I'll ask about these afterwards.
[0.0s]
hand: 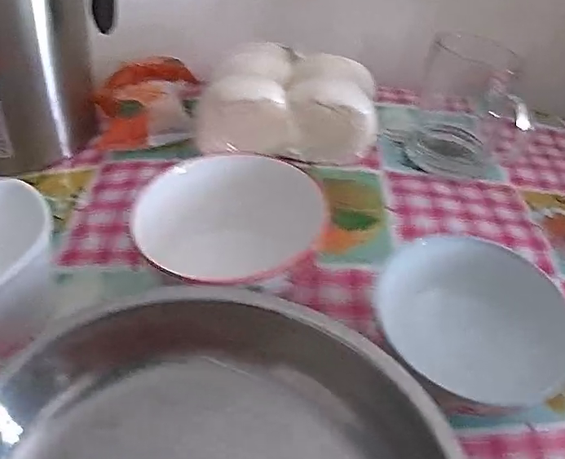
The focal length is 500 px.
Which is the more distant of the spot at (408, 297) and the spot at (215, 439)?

The spot at (408, 297)

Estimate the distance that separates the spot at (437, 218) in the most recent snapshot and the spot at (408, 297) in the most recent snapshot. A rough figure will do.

13 cm

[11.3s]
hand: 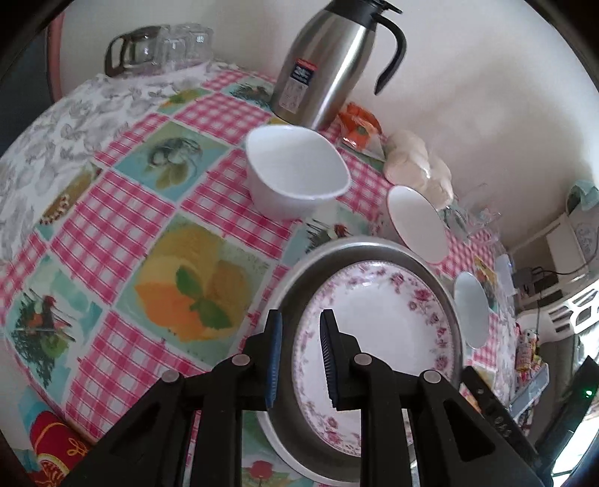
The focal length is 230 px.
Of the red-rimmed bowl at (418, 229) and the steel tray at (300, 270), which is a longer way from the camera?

The red-rimmed bowl

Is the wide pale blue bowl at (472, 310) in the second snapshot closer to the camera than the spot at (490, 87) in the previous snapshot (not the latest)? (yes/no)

Yes

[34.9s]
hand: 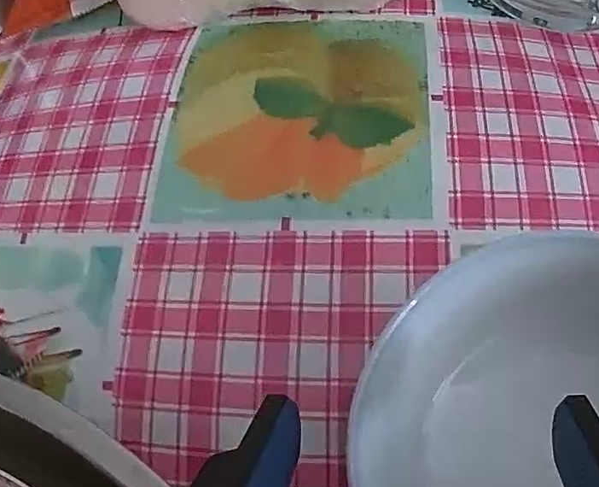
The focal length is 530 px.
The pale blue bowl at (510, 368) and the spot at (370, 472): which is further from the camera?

The pale blue bowl at (510, 368)

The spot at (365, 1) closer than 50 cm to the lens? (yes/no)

Yes

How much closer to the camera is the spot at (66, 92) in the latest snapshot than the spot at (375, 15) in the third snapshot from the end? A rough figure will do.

30 cm

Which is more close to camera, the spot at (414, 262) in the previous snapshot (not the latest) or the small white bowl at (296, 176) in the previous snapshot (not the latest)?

The spot at (414, 262) in the previous snapshot (not the latest)

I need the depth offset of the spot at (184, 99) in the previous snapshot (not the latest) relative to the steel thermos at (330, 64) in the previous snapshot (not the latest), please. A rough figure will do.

4 cm

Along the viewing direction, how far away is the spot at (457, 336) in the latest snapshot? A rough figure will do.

13 cm

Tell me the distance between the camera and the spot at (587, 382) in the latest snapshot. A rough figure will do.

13 cm

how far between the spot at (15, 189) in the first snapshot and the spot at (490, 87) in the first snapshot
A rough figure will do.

35 cm

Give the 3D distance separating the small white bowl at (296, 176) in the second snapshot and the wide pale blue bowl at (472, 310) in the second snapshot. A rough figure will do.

33 cm

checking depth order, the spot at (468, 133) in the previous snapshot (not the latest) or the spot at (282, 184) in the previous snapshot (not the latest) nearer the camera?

The spot at (282, 184) in the previous snapshot (not the latest)

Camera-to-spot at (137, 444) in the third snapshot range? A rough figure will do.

17 cm

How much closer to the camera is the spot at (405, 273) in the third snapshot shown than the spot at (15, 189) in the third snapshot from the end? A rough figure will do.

12 cm

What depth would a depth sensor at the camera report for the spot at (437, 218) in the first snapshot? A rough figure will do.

37 cm

